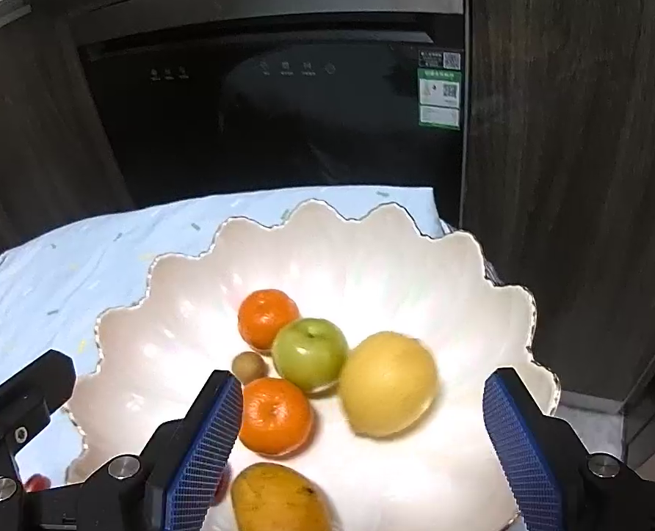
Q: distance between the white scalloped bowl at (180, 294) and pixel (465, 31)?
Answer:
13.3 inches.
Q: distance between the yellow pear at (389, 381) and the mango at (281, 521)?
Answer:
3.7 inches.
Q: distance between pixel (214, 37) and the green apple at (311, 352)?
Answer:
16.1 inches.
